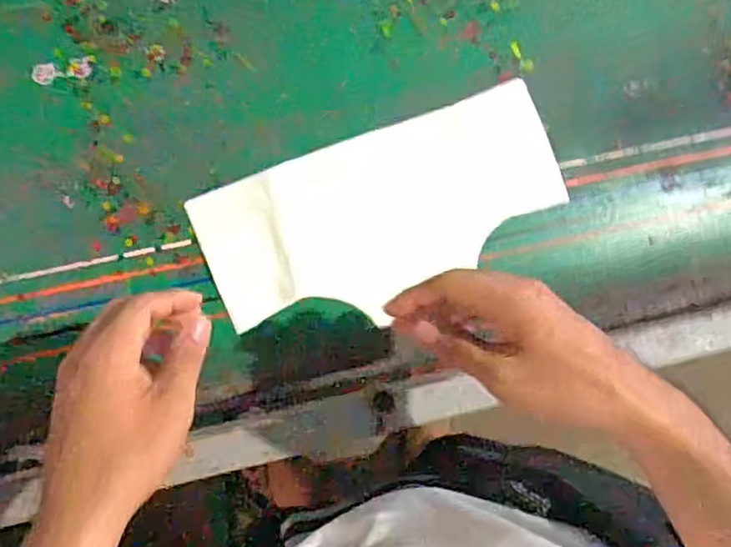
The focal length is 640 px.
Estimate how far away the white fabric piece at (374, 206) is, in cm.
52.0
